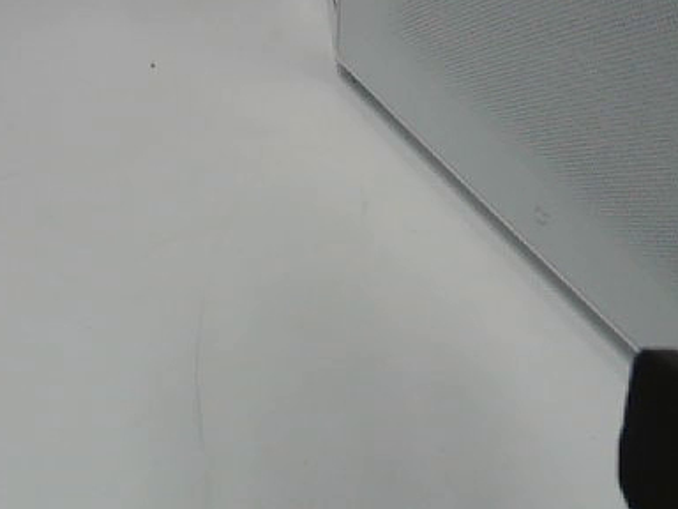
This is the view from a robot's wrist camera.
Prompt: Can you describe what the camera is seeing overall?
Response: The view is mostly a plain, pale surface with a few faint marks on it. A light grey object with a straight edge and a finely textured panel fills the upper right. Part of a black shape shows at the lower right edge.

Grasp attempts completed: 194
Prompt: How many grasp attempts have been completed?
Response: 194 grasp attempts

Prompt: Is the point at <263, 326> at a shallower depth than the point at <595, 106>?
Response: Nope.

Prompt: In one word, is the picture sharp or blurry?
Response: Blurry

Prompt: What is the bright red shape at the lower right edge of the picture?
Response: The shape at the lower right edge is black, not red, and it's not clear what it is.

